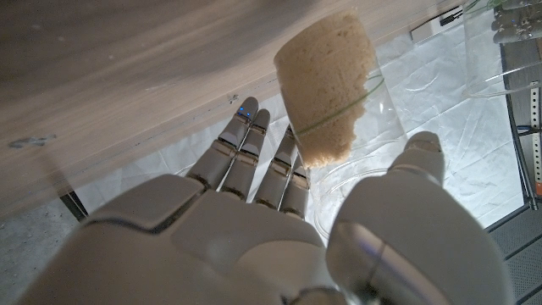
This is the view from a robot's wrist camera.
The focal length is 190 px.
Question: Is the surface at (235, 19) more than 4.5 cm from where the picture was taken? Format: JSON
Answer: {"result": true}

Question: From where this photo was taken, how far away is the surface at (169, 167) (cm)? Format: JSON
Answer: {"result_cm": 60.9}

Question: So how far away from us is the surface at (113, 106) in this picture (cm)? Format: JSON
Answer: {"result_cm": 15.0}

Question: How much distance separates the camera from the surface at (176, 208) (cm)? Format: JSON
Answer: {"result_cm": 6.5}

